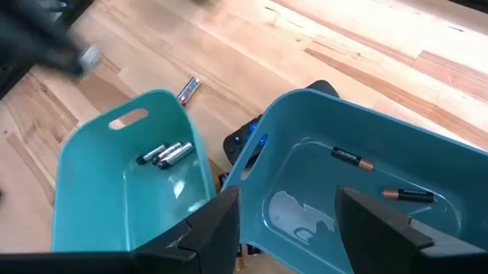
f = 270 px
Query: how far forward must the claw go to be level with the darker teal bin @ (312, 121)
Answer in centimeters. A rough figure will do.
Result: 17 cm.
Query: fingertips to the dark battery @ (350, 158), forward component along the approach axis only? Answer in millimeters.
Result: 162 mm.
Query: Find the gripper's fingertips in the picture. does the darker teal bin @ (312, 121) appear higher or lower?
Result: Higher.
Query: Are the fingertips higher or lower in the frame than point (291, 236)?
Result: Higher.
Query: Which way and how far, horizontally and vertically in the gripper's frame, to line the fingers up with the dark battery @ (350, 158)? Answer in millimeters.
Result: Right: 76 mm, then down: 49 mm.
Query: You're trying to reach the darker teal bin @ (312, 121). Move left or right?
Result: Right.
